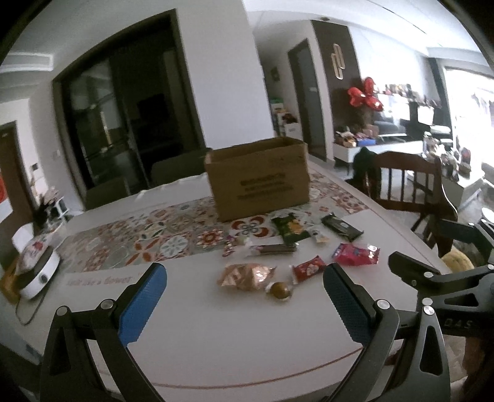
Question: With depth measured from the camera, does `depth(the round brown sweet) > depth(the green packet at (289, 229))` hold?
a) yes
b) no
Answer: b

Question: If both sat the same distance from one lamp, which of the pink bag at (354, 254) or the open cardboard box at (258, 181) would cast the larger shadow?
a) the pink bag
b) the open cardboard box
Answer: b

